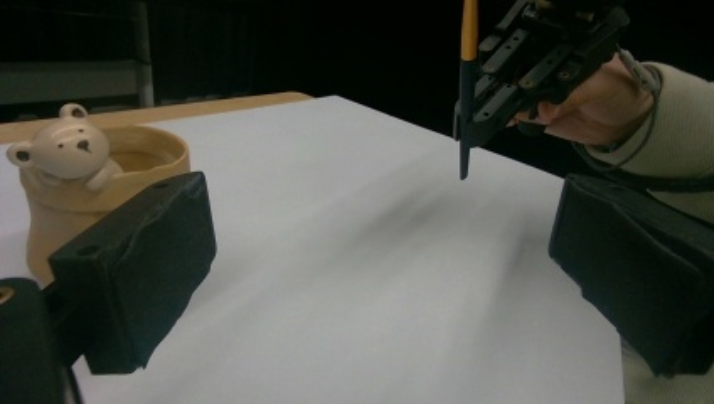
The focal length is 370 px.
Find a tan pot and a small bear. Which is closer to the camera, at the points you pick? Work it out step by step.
Tan pot: at (150, 152), depth ≈ 23.3 cm
Small bear: at (66, 154), depth ≈ 15.2 cm
Compare the depths: 15.2 < 23.3
Closer: small bear
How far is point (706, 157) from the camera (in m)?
0.296
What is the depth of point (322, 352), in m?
0.205
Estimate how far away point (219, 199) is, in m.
0.320
